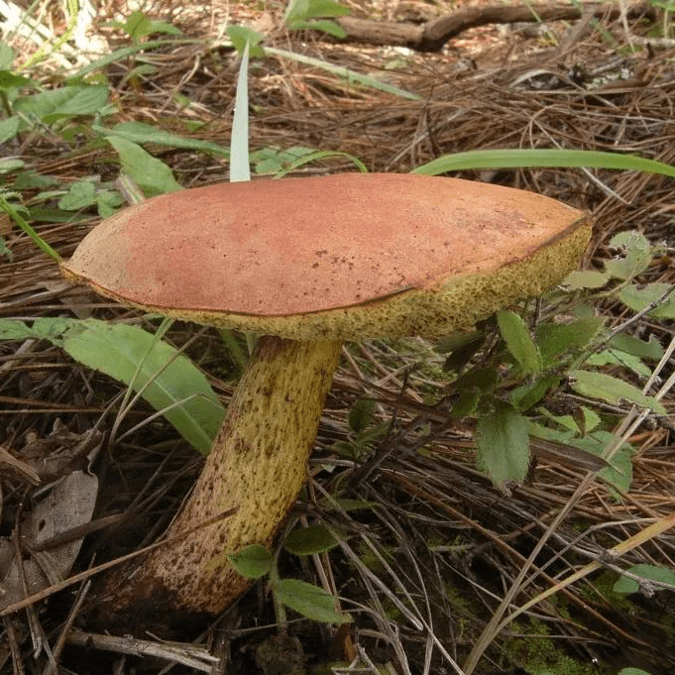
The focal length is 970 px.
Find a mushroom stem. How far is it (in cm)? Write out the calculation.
Position in the image: (242, 480)
Edge pixels: (171, 608), (317, 343)
Apparent size = sqrt((317 - 171)^2 + (608 - 343)^2) = 303 px
Actual size: about 6.0 cm
Depth = focal length * actual size / apparent size = 970 * 6.0 / 303 = 19.2 cm
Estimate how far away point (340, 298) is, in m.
0.149
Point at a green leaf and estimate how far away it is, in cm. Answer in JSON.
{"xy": [129, 366], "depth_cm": 21.6}
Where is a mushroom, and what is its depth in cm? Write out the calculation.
Position in the image: (306, 319)
Edge pixels: (113, 589), (473, 182)
Apparent size = sqrt((473 - 113)^2 + (589 - 182)^2) = 543 px
Actual size: about 9.1 cm
Depth = focal length * actual size / apparent size = 970 * 9.1 / 543 = 16.3 cm
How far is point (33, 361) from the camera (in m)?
0.243
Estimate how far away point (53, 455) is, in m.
0.210
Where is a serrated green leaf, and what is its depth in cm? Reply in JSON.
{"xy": [668, 300], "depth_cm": 19.8}
